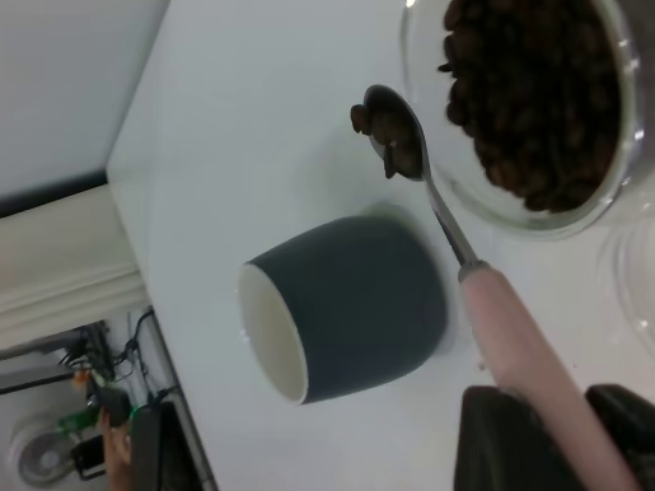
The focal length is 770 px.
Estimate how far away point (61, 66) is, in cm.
68.8
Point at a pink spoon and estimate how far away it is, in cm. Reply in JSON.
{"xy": [523, 347], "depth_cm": 12.2}
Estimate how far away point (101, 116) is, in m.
0.831
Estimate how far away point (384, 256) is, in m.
0.391
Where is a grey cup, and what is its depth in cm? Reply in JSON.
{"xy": [363, 300], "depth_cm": 37.7}
